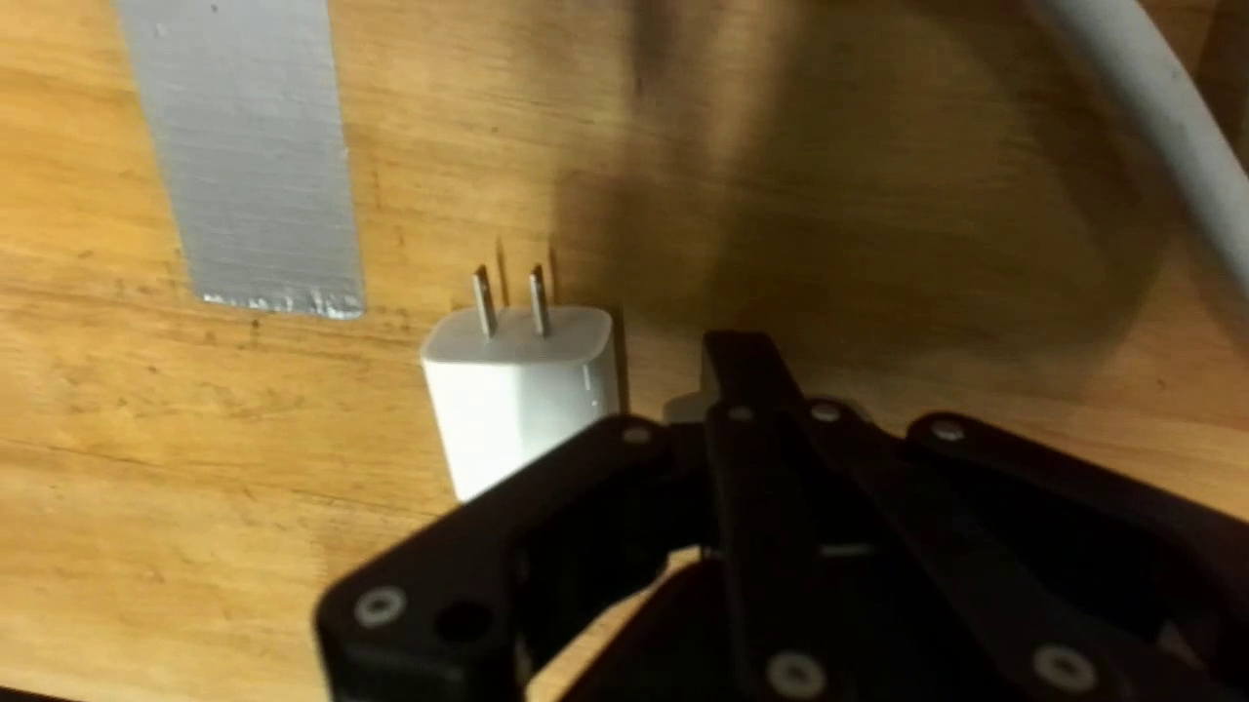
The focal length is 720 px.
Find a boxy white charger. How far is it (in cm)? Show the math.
Position in the image: (518, 364)
Edge pixels: (430, 395), (613, 347)
Size in pixels = √((613 − 430)² + (395 − 347)²) = 189 px
Actual size ≈ 4.3 cm
Distance = focal length × actual size / size in pixels = 720 × 4.3 / 189 = 16.4 cm
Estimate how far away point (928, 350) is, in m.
0.168
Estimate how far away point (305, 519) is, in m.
0.229
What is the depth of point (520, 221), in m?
0.167
